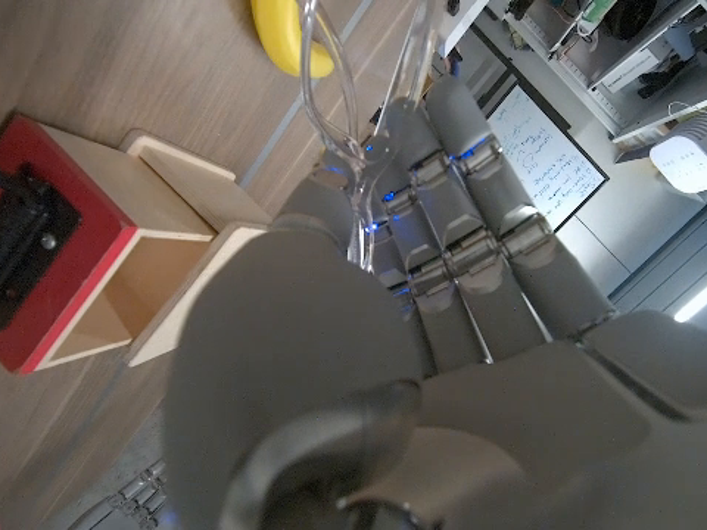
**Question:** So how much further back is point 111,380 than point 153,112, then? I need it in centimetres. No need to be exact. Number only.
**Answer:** 29

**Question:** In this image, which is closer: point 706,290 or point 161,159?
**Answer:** point 161,159

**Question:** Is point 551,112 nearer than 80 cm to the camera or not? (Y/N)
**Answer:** N.

